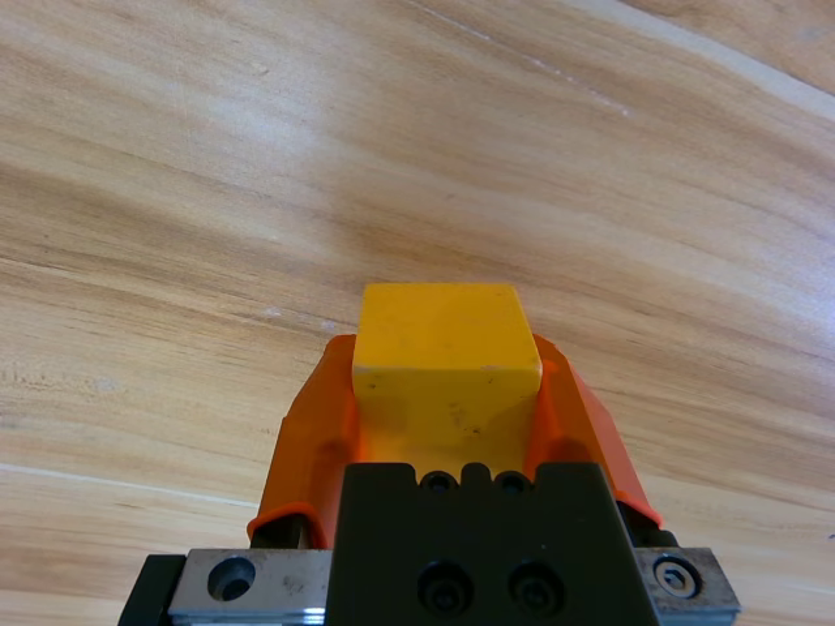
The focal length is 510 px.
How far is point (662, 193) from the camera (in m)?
0.160
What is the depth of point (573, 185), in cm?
15.6
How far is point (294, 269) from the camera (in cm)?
16.4
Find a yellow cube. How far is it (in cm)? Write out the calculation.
Pixel: (446, 359)
Opposite edges: (352, 382), (541, 374)
Apparent size = sqrt((541 - 352)^2 + (382 - 374)^2) = 189 px
True size ≈ 4.1 cm
Distance = focal length * true size / apparent size = 510 * 4.1 / 189 = 11.1 cm
